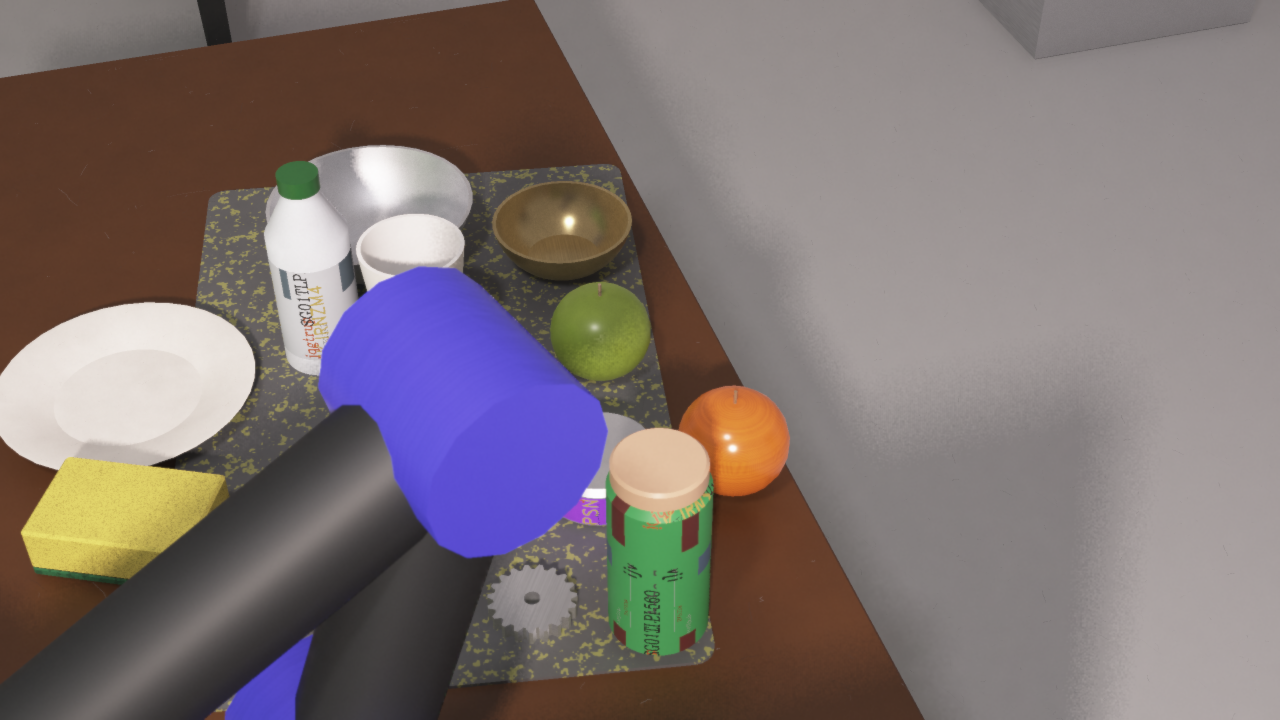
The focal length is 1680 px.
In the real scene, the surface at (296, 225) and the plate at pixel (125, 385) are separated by 19.3 centimeters, point to point.
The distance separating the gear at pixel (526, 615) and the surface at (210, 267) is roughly 47.2 centimeters.
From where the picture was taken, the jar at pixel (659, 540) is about 98.9 centimeters away.
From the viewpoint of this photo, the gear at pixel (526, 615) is 107.6 centimeters away.
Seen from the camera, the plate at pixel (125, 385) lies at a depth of 125.6 centimeters.
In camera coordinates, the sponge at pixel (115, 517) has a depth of 110.3 centimeters.
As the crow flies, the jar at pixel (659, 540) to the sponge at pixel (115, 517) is 37.4 centimeters.
